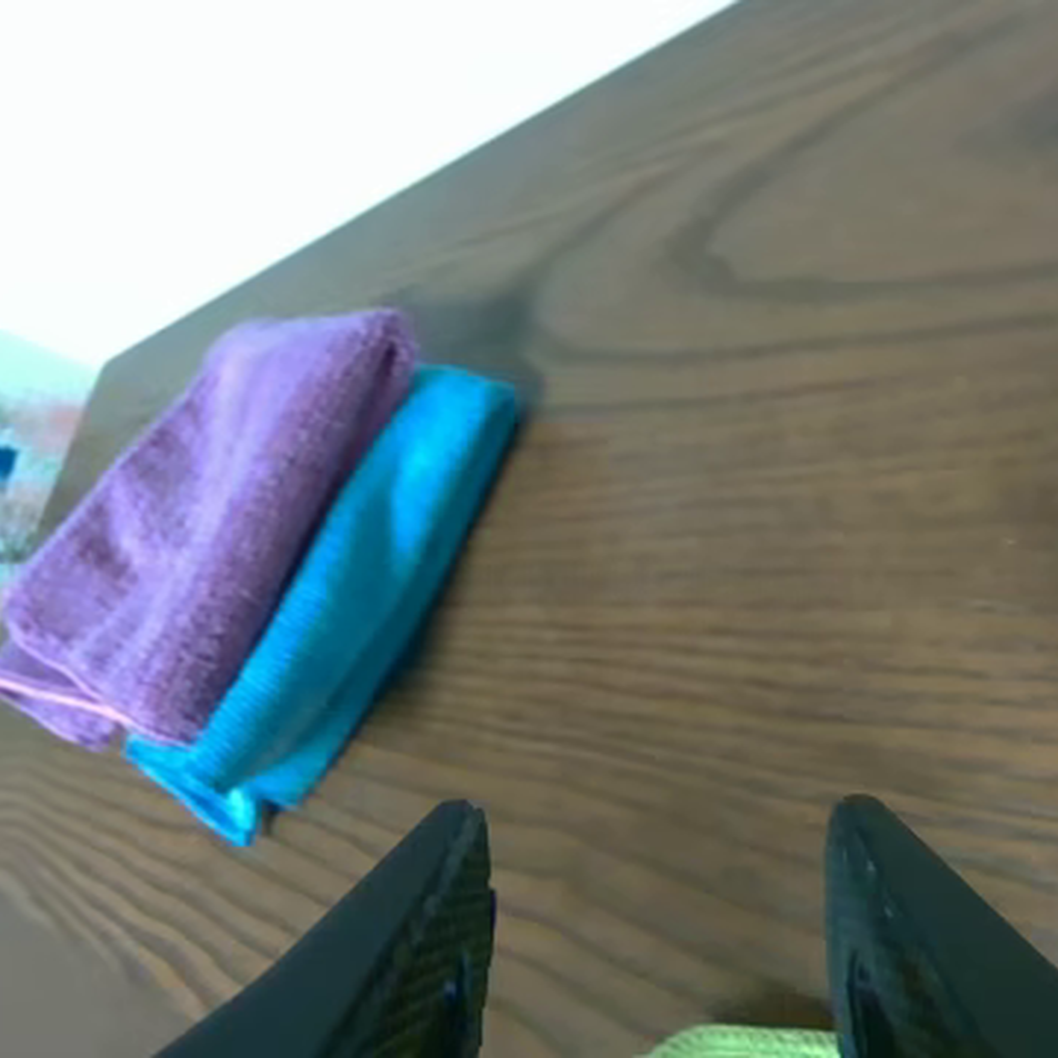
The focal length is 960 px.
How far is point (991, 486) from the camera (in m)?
0.191
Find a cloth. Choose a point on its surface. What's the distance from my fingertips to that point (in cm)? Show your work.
Where the fingertips would meet: pixel (644, 875), depth ≈ 9.5 cm
Cloth: pixel (142, 601), depth ≈ 28.9 cm
Ahead = object depth - fingertip depth = 28.9 - 9.5 = 19.4 cm
Right of the fingertips ≈ -15.3 cm
Down from the fingertips ≈ -1.2 cm
Total distance = √(ahead² + right² + down²) = √(19.4² + (-15.3)² + (-1.2)²) = 24.7 cm
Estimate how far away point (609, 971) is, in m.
0.210
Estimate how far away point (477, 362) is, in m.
0.343
